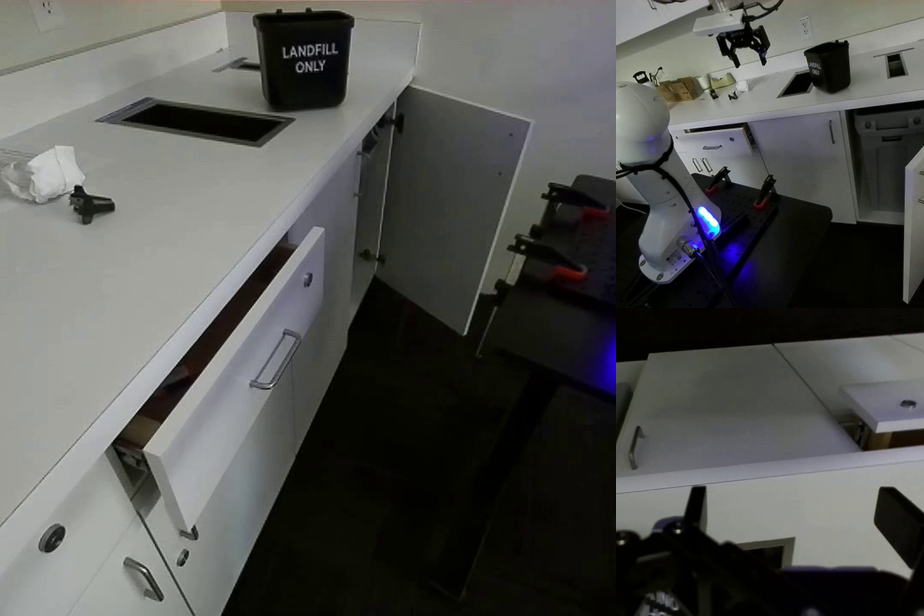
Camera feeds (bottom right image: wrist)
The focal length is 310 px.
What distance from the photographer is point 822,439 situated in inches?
23.78

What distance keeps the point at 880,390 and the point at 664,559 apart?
59.5 cm

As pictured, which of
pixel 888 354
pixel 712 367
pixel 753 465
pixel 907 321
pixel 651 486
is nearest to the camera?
pixel 651 486

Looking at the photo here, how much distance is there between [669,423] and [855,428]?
380 mm

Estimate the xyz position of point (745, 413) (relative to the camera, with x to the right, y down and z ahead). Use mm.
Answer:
(-56, -109, 694)

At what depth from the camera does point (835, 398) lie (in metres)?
0.759

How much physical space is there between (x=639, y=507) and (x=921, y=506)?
0.478 meters

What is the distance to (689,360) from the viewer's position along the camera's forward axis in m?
1.013

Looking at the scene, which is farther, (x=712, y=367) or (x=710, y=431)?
(x=712, y=367)

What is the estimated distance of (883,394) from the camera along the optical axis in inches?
24.00

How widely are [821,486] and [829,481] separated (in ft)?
0.047

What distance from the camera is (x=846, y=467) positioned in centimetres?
50.7

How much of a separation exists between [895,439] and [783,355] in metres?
0.581

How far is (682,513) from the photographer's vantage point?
1.563 feet

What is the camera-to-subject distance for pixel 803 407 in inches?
28.25

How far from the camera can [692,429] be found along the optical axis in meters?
0.626

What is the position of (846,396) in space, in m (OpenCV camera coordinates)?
(0.144, -0.126, 0.623)

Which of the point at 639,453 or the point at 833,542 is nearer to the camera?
the point at 639,453

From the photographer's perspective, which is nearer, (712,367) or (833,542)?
(833,542)

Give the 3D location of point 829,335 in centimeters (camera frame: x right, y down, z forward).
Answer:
(23.4, -50.8, 130.2)

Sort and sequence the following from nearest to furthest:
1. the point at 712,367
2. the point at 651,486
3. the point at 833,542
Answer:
the point at 651,486, the point at 833,542, the point at 712,367

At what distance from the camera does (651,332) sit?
3.745 ft

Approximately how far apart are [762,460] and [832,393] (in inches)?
13.10
